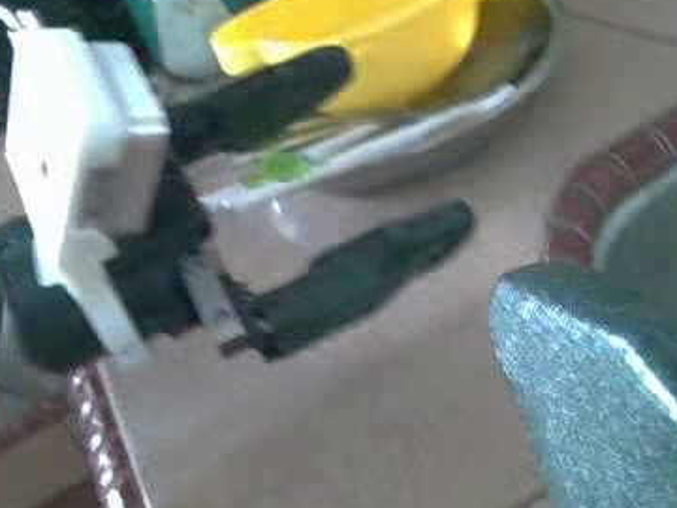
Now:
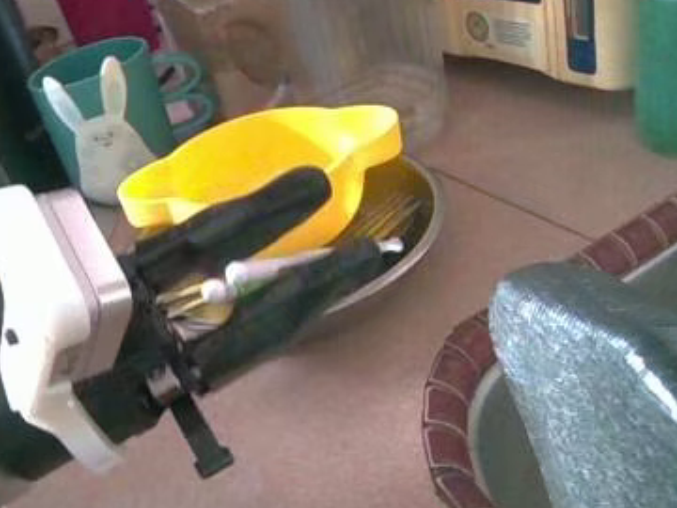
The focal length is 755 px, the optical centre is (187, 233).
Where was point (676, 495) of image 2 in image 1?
on the gripper
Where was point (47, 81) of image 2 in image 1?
out of view
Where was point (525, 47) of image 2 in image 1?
out of view
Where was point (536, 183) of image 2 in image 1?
[672, 8]
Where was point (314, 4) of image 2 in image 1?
out of view
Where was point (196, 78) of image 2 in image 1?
out of view
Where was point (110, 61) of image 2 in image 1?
out of view
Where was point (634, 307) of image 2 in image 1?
on the gripper
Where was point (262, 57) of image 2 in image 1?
out of view
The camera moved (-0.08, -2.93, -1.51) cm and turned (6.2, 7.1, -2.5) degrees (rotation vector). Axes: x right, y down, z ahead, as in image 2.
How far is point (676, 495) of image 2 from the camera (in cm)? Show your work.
Same point in image 1: it moves with the camera, so can't triangulate
Depth by eye ~ 6.7 cm
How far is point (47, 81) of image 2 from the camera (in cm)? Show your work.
Same point in image 1: out of view, so can't triangulate
Depth by eye ~ 46.8 cm
